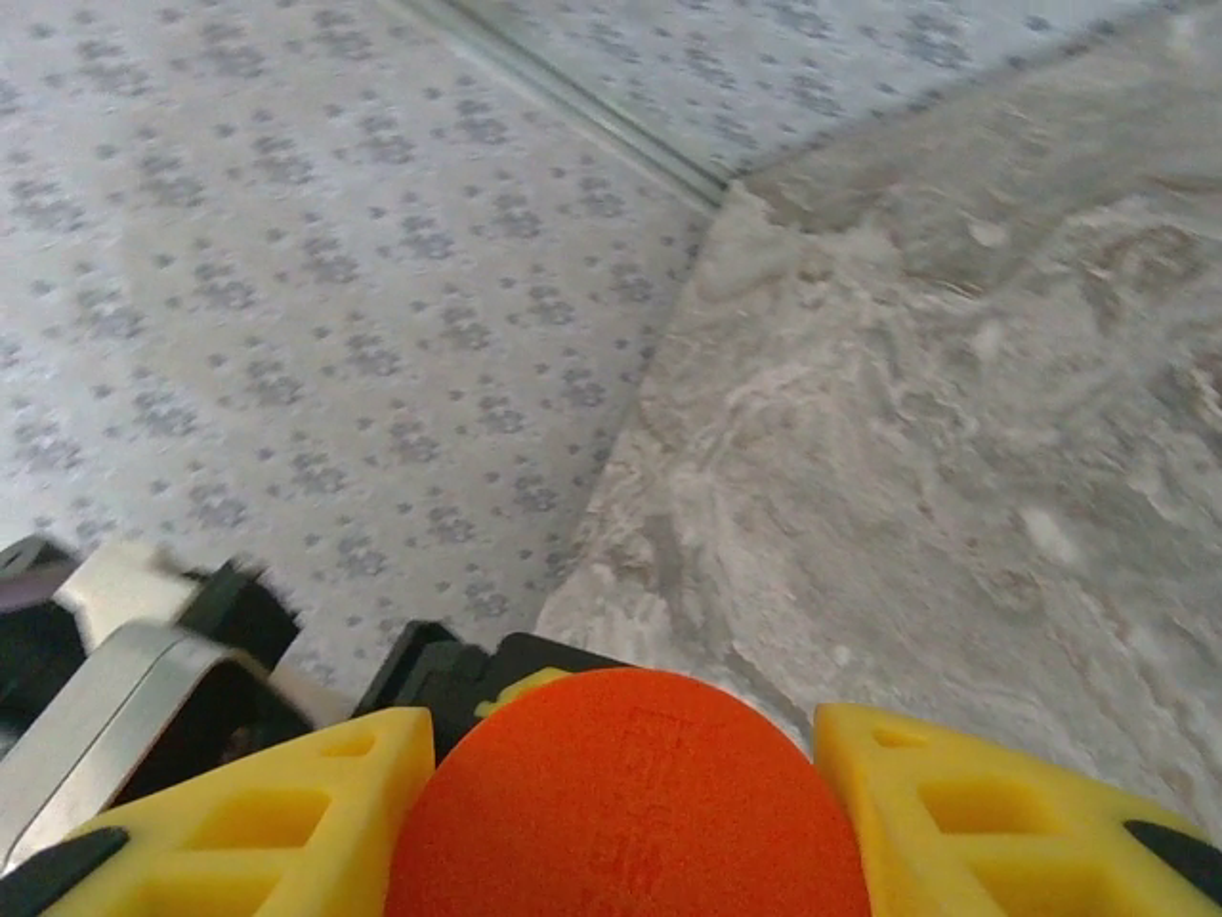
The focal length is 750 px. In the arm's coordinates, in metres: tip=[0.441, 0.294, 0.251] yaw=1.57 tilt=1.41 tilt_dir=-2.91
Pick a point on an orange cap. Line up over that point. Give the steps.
Orange cap: pixel (625, 791)
Where the gripper would land: (622, 741)
Gap right in the image ≈ 0.005 m
Gap up in the image ≈ -0.009 m
Image right, in the arm's axes = (cos(yaw), sin(yaw)) = (cos(1.57), sin(1.57)) = (0.001, 1.000)
Image up, in the arm's axes = (-sin(yaw), cos(yaw)) = (-1.000, 0.001)
Move = gap right * image right + gap up * image up = 0.005 * (0.001, 1.000) + (-0.009) * (-1.000, 0.001) = (0.009, 0.005) m
New position = tip + move = (0.441, 0.294) + (0.009, 0.005) = (0.450, 0.299) m
Length of the move = sqrt(0.009^2 + 0.005^2) = 0.010 m
Lined up before moving (within 0.02 m)? 0.010 < 0.02, so yes
